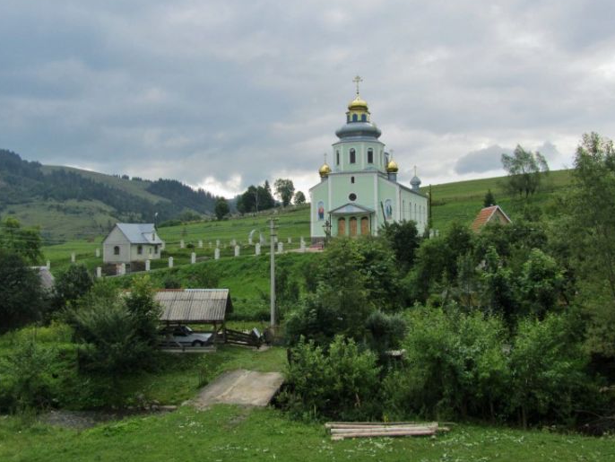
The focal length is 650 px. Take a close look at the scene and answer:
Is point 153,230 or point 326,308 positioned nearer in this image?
point 326,308

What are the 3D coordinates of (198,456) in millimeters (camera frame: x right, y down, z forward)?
(-2187, 4517, 13088)

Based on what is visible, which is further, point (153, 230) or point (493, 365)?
point (153, 230)

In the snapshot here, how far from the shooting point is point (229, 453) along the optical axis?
13.2m

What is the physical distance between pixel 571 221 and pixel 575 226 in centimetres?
15

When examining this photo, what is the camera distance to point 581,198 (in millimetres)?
15091

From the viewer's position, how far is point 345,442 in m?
13.8

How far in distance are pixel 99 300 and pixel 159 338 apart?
3.10 metres

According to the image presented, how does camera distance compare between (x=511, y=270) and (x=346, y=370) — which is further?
(x=511, y=270)

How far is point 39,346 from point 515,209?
1969 inches

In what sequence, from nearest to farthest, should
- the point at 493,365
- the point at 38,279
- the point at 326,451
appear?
the point at 326,451, the point at 493,365, the point at 38,279

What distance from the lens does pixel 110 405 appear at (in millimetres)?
20551

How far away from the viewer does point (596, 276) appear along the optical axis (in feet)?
51.4

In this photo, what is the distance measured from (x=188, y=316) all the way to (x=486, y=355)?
1230 centimetres

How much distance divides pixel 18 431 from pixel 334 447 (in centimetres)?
840

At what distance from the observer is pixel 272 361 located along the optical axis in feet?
75.4

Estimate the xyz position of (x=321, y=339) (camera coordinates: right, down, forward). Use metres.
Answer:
(0.44, 3.44, 20.57)

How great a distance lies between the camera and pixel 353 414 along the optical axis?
16.9 metres

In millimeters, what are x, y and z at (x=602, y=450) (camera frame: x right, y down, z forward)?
(5914, 4396, 13029)

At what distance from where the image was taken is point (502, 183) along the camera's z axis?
68.9m

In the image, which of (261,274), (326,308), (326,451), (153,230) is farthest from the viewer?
(153,230)

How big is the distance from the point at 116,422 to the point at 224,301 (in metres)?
9.09

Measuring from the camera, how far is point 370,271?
29.7 meters
